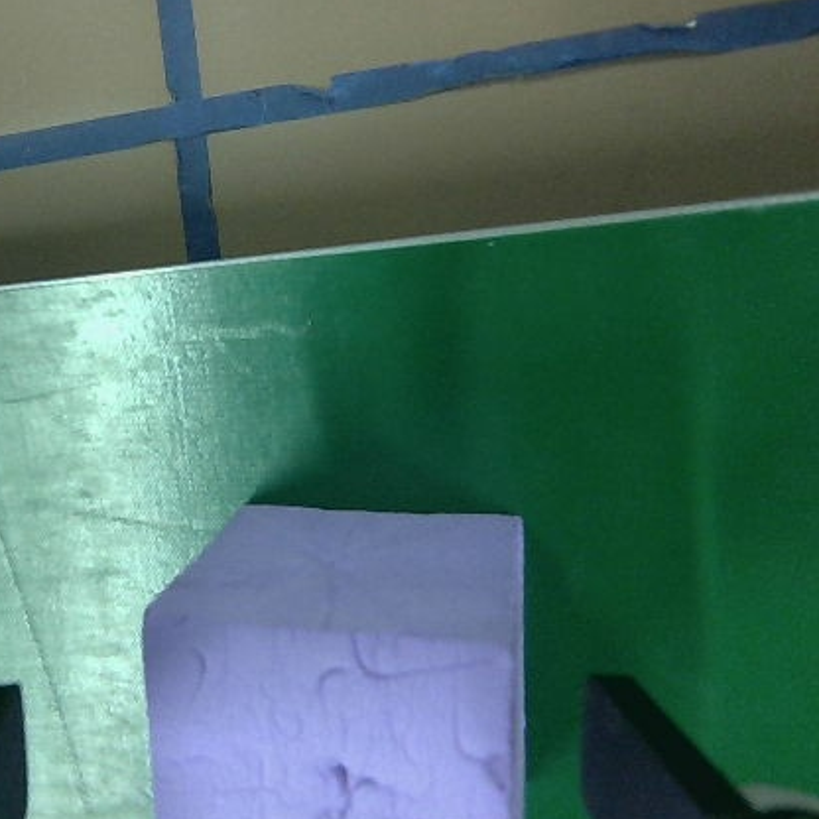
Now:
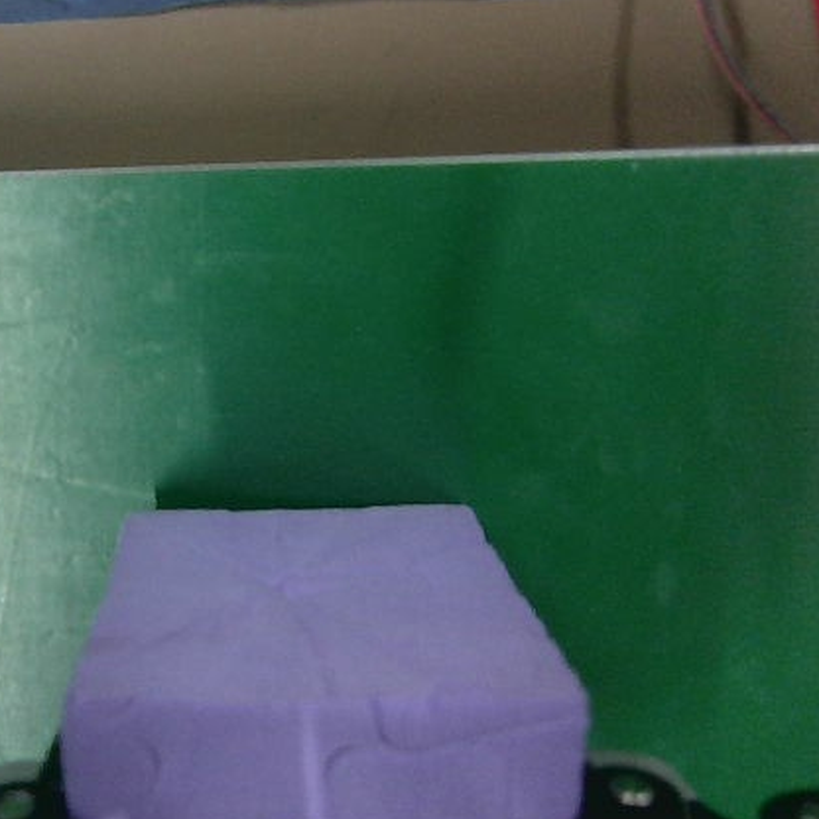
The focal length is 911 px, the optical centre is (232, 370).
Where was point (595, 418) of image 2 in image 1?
out of view
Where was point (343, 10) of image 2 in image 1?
[583, 79]
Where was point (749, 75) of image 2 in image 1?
out of view
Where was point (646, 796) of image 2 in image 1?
on the gripper
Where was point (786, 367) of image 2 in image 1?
out of view
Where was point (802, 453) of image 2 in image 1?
out of view
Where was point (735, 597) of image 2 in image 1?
out of view
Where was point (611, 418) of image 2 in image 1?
out of view
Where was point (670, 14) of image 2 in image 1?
out of view
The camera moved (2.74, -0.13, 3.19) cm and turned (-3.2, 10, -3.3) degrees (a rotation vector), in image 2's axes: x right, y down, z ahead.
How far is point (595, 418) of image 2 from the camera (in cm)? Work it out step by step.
Same point in image 1: out of view, so can't triangulate
Depth by eye ≈ 15.5 cm
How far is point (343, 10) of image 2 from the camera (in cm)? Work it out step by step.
Same point in image 1: (583, 79)
Lens distortion: small
Corrected for the turn = (583, 79) rotated by (3.2, -10, 3.3) degrees = (432, 54)
Disparity in x = 432 - 343 = 89 px
Pixels from centre = 432 - 232 = 200 px
Depth = (focal length * move right - pixels from centre * move ahead) / disparity = (911 * 2.74 - 200 * 3.19) / 89 = (2496.14 - 638) / 89 = 1858.14 / 89 = 20.9 cm
